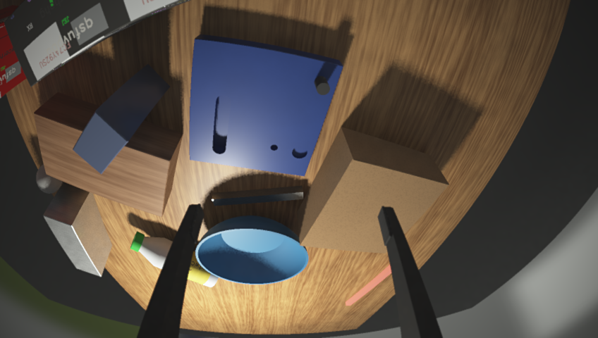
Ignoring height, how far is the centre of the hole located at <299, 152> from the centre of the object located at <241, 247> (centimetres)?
~17.6 centimeters
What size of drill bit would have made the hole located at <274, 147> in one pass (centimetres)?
~0.7 centimeters
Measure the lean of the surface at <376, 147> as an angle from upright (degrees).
~0 deg
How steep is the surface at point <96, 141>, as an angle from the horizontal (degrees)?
~0 deg
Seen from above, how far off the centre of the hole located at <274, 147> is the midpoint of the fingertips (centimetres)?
~4.1 centimeters
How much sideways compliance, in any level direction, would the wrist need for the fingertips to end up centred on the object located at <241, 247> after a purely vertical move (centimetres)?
~21.6 centimeters
